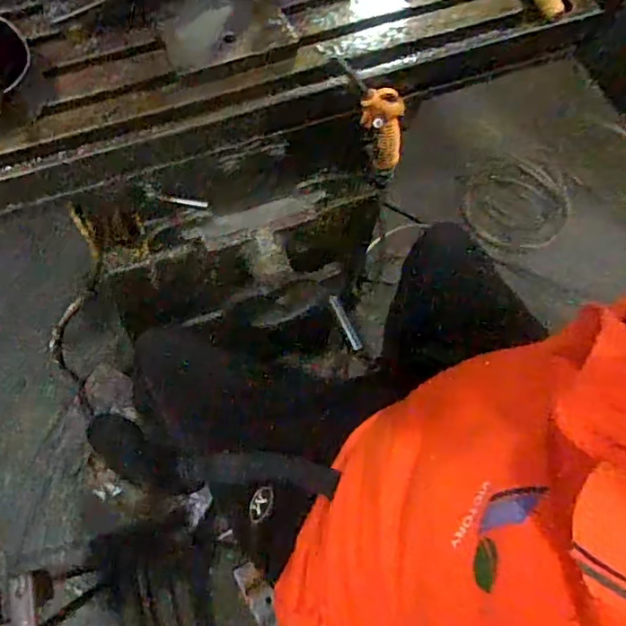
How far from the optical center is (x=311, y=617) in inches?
18.80

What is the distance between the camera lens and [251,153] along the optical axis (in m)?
0.60

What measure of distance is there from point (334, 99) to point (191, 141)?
152mm

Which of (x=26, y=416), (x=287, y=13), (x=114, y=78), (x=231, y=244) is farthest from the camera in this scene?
(x=26, y=416)

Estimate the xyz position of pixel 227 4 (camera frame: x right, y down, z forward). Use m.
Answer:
(-0.092, -0.323, 0.561)

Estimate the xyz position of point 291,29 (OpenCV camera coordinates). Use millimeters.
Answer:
(-27, -297, 573)

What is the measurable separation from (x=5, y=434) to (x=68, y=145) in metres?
1.00

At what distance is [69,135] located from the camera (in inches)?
19.68

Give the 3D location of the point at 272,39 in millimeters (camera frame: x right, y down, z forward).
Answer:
(-45, -280, 558)

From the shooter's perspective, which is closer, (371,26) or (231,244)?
(371,26)

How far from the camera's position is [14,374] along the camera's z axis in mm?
1229

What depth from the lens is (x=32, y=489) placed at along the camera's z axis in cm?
110.0

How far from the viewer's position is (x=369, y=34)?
0.60m

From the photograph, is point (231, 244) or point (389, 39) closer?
point (389, 39)

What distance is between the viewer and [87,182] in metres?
0.53

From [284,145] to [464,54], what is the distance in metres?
0.21

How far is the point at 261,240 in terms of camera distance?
2.261 ft

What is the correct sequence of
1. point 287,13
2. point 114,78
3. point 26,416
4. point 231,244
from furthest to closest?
point 26,416 → point 231,244 → point 287,13 → point 114,78

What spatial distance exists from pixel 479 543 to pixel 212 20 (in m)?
0.54

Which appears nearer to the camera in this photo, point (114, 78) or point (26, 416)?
point (114, 78)

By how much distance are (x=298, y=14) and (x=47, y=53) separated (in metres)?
0.27

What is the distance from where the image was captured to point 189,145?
548mm
